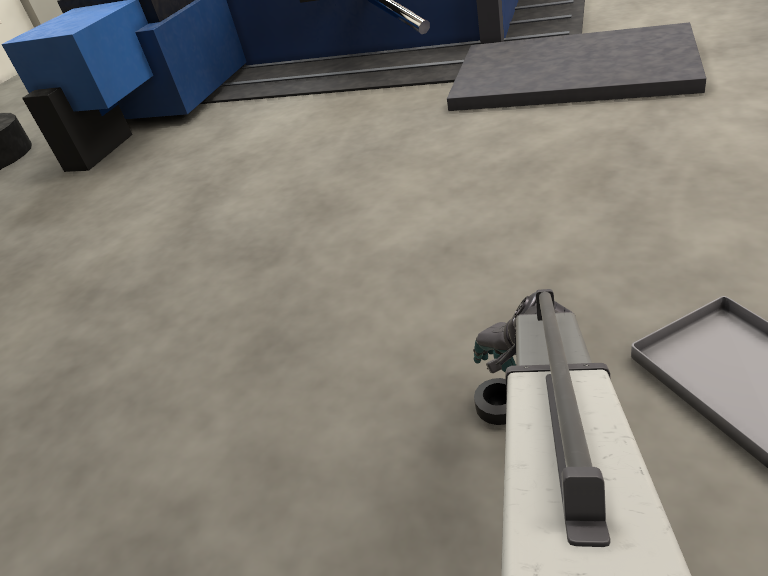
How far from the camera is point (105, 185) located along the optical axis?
2.362 m

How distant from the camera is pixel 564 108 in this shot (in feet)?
6.962

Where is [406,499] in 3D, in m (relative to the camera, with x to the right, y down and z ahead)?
(0.039, 0.364, 1.065)

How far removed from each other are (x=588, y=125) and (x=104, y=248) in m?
1.600

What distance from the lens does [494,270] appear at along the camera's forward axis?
4.943 ft

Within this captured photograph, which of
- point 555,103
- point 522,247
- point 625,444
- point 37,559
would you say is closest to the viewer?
point 625,444

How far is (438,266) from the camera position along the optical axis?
156.2 cm

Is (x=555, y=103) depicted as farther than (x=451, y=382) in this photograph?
Yes

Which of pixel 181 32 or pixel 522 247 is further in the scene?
pixel 181 32

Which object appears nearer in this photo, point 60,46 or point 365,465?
point 365,465

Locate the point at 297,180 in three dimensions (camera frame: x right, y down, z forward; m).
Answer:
(-0.292, -0.362, 2.085)

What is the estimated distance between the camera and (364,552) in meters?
1.004

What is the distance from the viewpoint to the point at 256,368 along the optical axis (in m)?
1.396

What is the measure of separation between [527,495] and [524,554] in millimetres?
58

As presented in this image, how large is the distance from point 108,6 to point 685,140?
2225 millimetres

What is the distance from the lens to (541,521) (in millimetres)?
353

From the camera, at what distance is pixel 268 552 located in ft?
3.401

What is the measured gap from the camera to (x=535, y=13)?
2.937m

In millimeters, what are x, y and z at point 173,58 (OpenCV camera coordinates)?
(-882, -961, 2591)

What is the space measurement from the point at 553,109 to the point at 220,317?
1.338 metres

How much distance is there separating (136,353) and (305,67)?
1904mm

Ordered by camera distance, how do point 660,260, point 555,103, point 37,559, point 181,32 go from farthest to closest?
point 181,32, point 555,103, point 660,260, point 37,559

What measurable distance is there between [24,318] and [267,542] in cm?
112.3
